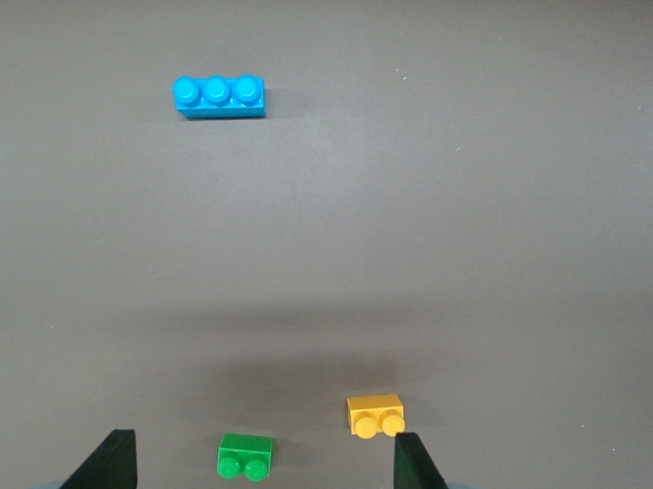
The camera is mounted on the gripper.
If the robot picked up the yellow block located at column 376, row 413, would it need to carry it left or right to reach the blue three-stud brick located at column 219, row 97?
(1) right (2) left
(2)

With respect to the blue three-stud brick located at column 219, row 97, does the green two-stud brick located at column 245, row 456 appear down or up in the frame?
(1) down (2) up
(1)

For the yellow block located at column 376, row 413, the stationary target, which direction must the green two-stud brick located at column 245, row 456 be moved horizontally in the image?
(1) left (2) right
(2)

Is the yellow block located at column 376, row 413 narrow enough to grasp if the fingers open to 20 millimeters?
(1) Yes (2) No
(2)

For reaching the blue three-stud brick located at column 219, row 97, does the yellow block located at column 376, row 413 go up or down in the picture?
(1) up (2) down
(1)

